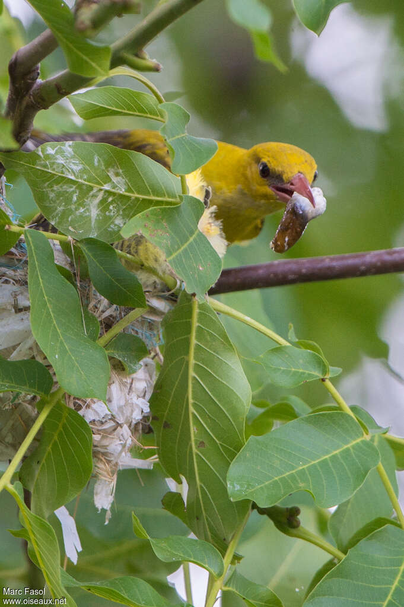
Q: What's the depth of the large green leaf @ (201, 415) in this frame? Tell me briefly.
A: Depth: 488mm.
Q: What width must the gripper clear to close on the large green leaf @ (201, 415)? Tell me briefly.
A: It measures about 43mm.
Q: What is the longest measurement of the large green leaf @ (201, 415)? Tell me briefly.
A: My estimate is 120mm.
